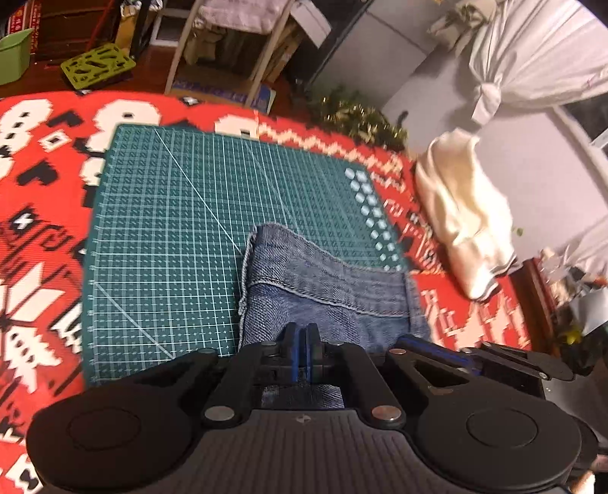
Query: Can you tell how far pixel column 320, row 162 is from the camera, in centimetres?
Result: 31.7 cm
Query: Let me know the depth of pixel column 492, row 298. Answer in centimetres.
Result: 39.2 cm
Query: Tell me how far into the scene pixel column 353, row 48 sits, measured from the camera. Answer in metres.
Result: 1.109 m
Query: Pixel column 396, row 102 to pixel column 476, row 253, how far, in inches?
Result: 65.2 in
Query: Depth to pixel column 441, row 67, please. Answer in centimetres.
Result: 119.9 cm
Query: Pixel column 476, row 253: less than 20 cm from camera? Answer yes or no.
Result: no
